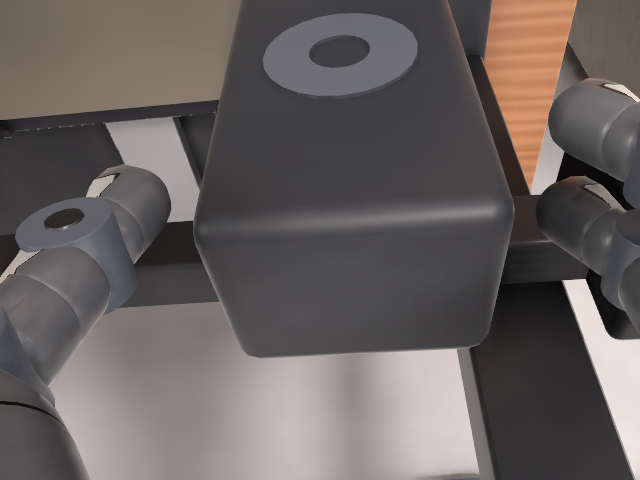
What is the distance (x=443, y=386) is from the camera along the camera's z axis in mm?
402

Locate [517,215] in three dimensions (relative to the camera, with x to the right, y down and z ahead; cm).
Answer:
(6.2, -0.8, 17.2)

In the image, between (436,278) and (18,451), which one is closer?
(18,451)

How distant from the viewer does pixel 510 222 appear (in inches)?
4.15

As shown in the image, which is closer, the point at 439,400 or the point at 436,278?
the point at 436,278

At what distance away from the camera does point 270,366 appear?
42.8cm

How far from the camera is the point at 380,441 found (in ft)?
1.247

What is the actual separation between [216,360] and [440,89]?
35.4cm

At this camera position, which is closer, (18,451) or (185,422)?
(18,451)

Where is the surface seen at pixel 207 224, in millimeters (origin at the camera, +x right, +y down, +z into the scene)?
(-22, -3, 108)

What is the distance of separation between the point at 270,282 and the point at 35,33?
19.1 cm

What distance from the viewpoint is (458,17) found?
0.267m

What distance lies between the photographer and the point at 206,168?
0.397 ft

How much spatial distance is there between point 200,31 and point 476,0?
0.131 m

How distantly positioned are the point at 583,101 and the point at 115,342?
431 millimetres

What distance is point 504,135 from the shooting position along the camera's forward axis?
23.6cm

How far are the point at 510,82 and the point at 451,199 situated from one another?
296 mm

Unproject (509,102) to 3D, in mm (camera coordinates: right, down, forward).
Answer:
(130, -94, 376)

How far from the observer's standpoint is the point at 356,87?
0.130 metres

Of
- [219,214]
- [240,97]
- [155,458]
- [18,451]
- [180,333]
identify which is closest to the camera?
[18,451]

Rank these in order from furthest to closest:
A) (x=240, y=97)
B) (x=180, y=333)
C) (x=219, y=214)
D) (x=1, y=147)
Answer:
(x=180, y=333), (x=1, y=147), (x=240, y=97), (x=219, y=214)

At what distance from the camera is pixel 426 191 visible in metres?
0.106

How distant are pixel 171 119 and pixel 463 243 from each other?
233mm
